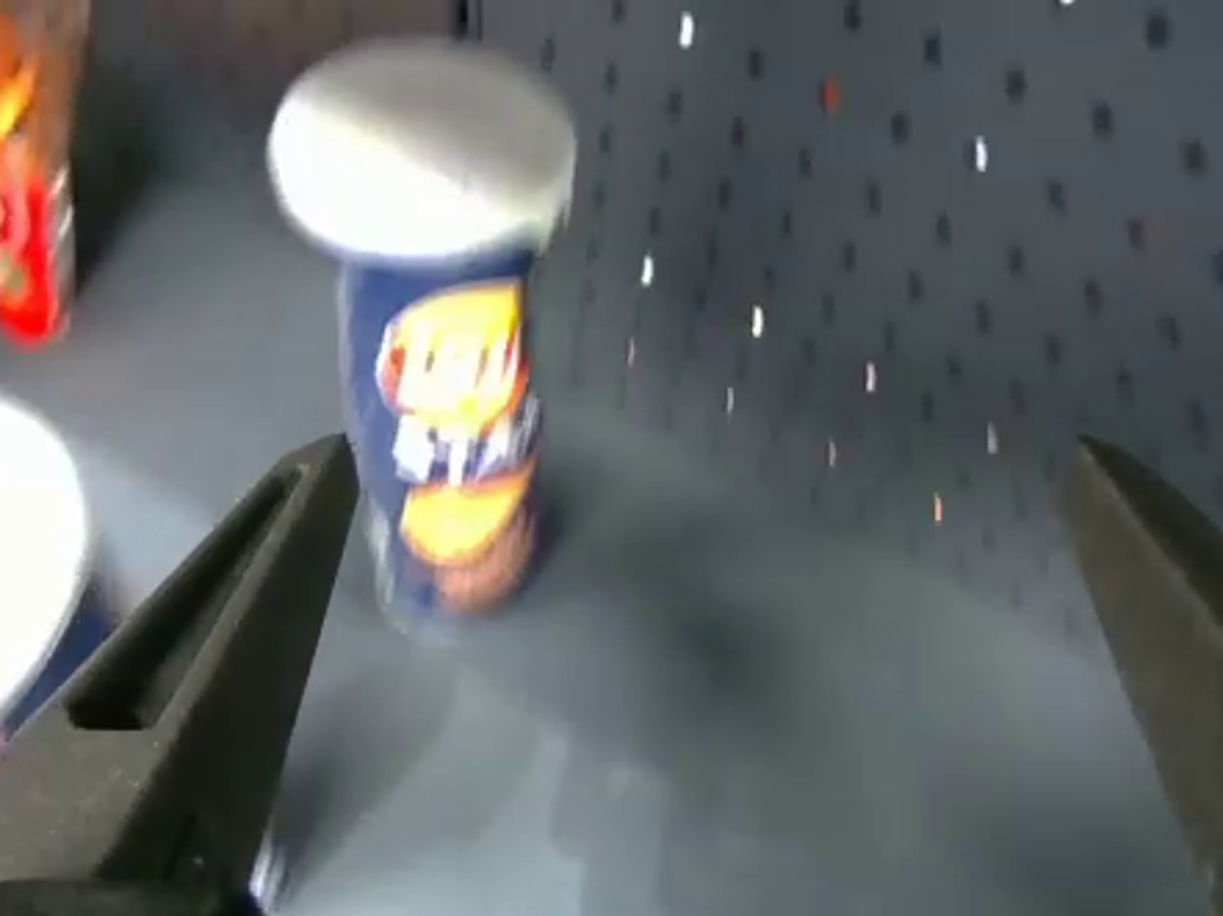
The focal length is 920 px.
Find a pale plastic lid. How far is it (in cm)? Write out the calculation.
Location: (421, 134)
Edges: (269, 149), (574, 149)
Size in the image = 574 - 269 = 305 px
True size ≈ 7.2 cm
Distance from the camera = focal length · true size / size in the image = 920 · 7.2 / 305 = 21.7 cm
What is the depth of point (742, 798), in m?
0.342
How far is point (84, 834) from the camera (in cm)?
6.9
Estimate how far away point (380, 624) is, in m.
0.366
